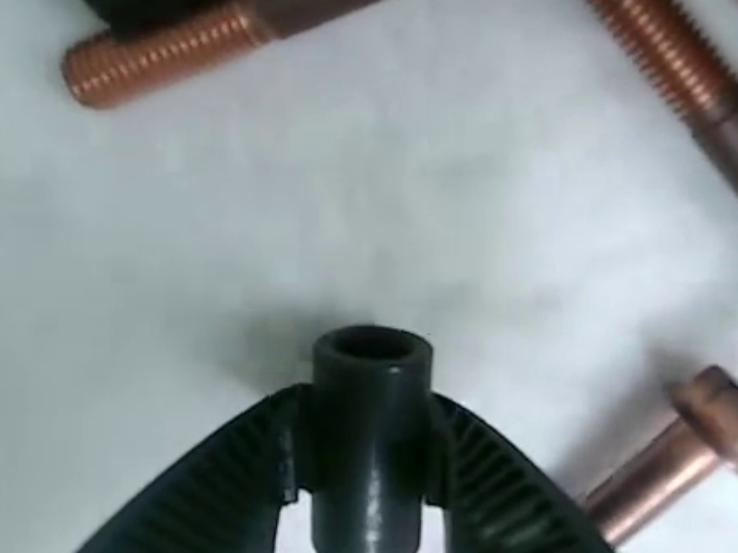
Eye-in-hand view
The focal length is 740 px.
<question>what is distance of the spot at <365, 43> to the camera
I need it in inches.</question>
<answer>About 4.5 inches</answer>
<question>If I'm looking through this camera, how far away is the spot at <349, 451>? I need it in inches.</question>
<answer>About 4.5 inches</answer>
<question>The spot at <76, 205> to the spot at <365, 43>, how far? I need it in inches.</question>
<answer>About 2.1 inches</answer>
<question>How far back from the lens is the spot at <444, 75>? I need it in inches.</question>
<answer>About 4.5 inches</answer>
<question>How far off is the spot at <25, 330> from whoever took this picture? I need it in inches.</question>
<answer>About 5.0 inches</answer>
<question>Determine whether the spot at <66, 387> is located at a distance greater than 2 inches from the camera. Reply YES or NO.</question>
<answer>YES</answer>
<question>what's the real distance the spot at <25, 330> to the spot at <444, 75>
I need it in inches.</question>
<answer>About 3.2 inches</answer>
<question>I want to know how far the spot at <340, 37> is from the spot at <66, 387>. I need it in inches.</question>
<answer>About 2.9 inches</answer>
